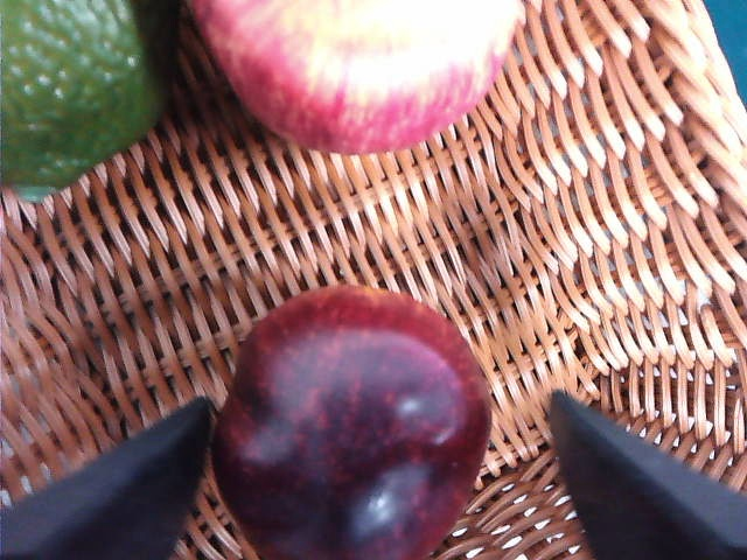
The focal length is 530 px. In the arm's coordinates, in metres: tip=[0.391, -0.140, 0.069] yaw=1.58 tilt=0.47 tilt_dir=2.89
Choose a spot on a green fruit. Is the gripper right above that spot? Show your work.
Green fruit: pixel (86, 63)
Going straight down, the gripper lands at: (386, 408)
Offset right in the image ≈ -0.061 m
Offset up in the image ≈ 0.071 m
Image right, in the arm's axes = (cos(yaw), sin(yaw)) = (cos(1.58), sin(1.58)) = (-0.009, 1.000)
Image up, in the arm's axes = (-sin(yaw), cos(yaw)) = (-1.000, -0.009)
Move = offset right * image right + offset up * image up = -0.061 * (-0.009, 1.000) + 0.071 * (-1.000, -0.009) = (-0.070, -0.062) m
Target = tip + move = (0.391, -0.140) + (-0.070, -0.062) = (0.321, -0.202) m
Distance to move = sqrt((-0.070)^2 + (-0.062)^2) = 0.094 m
Lined up (within 0.02 m)? 0.094 >= 0.02, so no
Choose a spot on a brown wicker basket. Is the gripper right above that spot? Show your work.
Brown wicker basket: pixel (569, 222)
Going straight down, the gripper lands at: (386, 408)
Offset right in the image ≈ 0.055 m
Offset up in the image ≈ 0.047 m
Image right, in the arm's axes = (cos(yaw), sin(yaw)) = (cos(1.58), sin(1.58)) = (-0.009, 1.000)
Image up, in the arm's axes = (-sin(yaw), cos(yaw)) = (-1.000, -0.009)
Move = offset right * image right + offset up * image up = 0.055 * (-0.009, 1.000) + 0.047 * (-1.000, -0.009) = (-0.047, 0.055) m
Target = tip + move = (0.391, -0.140) + (-0.047, 0.055) = (0.344, -0.085) m
Distance to move = sqrt((-0.047)^2 + 0.055^2) = 0.072 m
Lined up (within 0.02 m)? 0.072 >= 0.02, so no
